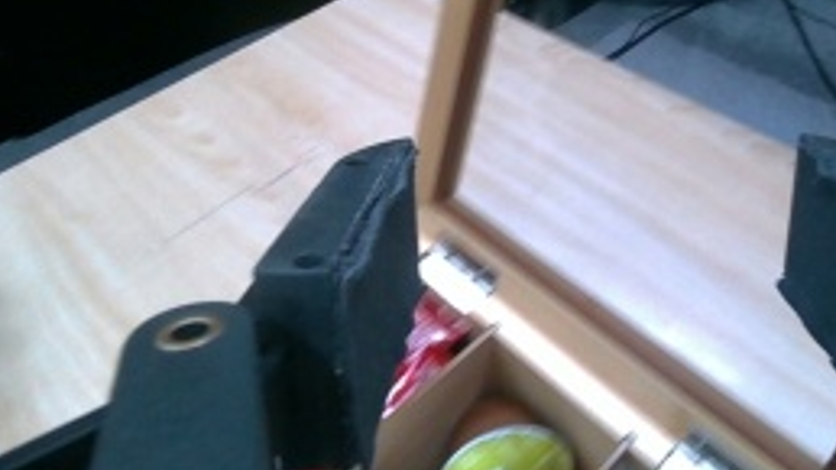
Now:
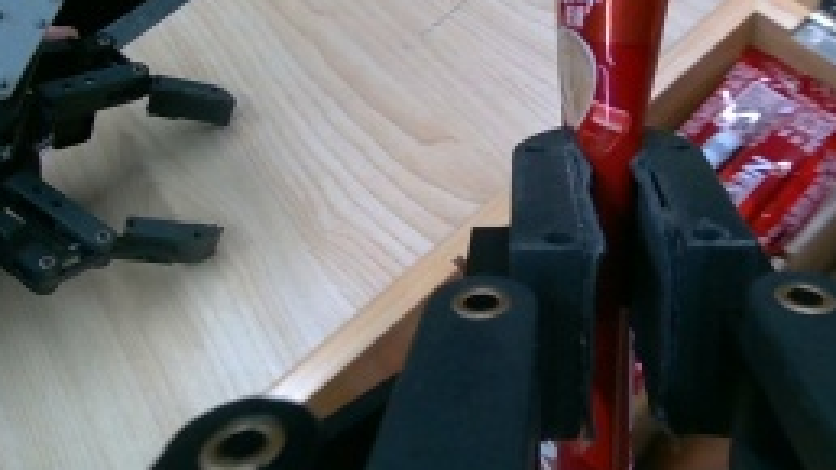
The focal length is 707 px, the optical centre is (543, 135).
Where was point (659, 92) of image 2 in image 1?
hidden
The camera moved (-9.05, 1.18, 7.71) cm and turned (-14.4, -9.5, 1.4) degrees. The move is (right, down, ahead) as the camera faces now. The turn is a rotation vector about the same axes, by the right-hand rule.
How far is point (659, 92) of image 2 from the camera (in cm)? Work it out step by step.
Match in image 1: hidden, so can't triangulate
Estimated depth ≈ 24.0 cm
